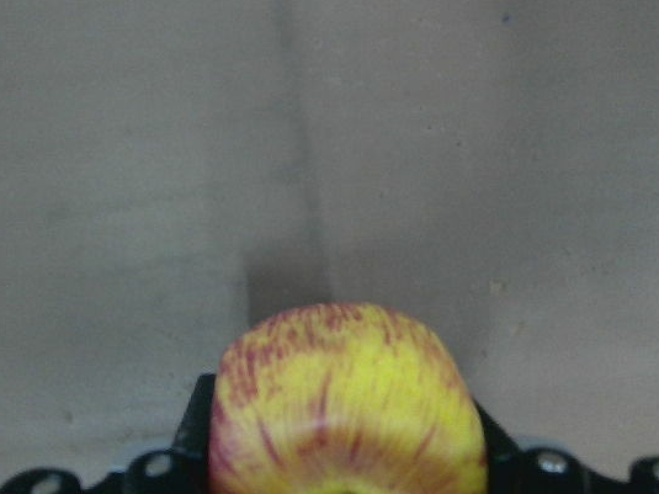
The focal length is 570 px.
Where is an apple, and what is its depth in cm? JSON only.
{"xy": [340, 398], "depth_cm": 11.8}
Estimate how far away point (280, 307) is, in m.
0.177
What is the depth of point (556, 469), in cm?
10.5
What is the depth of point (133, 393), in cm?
18.3
